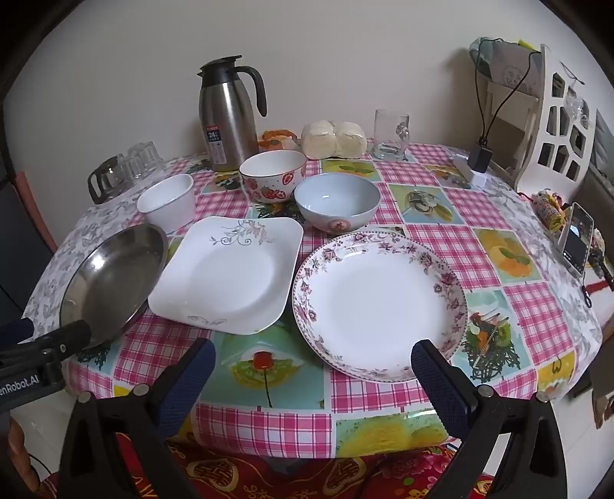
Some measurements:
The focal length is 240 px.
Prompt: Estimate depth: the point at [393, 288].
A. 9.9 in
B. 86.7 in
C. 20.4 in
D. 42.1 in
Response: A

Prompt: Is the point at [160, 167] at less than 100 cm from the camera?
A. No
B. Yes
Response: B

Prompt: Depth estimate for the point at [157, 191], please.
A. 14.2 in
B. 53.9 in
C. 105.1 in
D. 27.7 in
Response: A

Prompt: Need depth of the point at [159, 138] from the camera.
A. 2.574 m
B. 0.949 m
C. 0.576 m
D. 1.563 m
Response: C

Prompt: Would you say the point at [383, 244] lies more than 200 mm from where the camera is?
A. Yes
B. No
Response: A

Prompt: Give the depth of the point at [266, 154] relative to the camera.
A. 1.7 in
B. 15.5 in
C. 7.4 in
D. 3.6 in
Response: B

